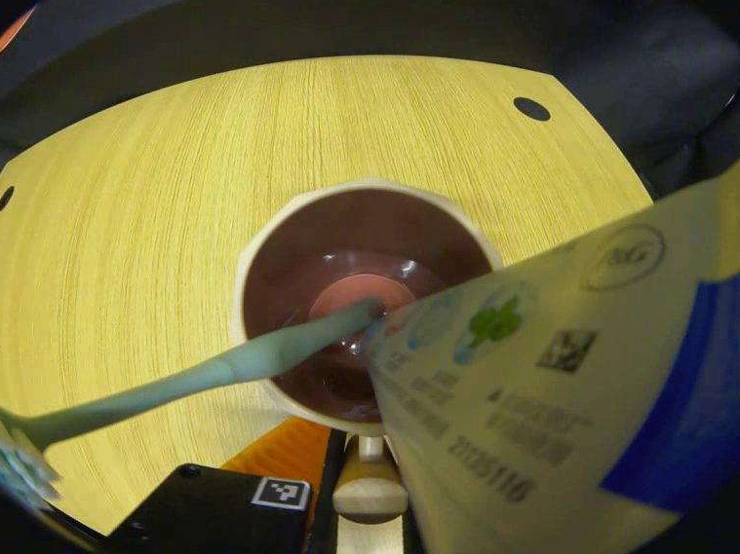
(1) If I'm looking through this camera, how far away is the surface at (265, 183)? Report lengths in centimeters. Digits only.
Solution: 23.3
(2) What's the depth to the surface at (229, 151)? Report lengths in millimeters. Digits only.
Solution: 237
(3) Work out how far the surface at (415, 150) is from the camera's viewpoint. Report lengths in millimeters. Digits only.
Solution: 250
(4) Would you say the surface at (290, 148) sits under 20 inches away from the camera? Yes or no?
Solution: Yes
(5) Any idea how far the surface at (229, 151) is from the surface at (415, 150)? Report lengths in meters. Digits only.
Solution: 0.166
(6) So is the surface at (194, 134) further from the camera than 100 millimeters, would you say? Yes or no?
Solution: Yes
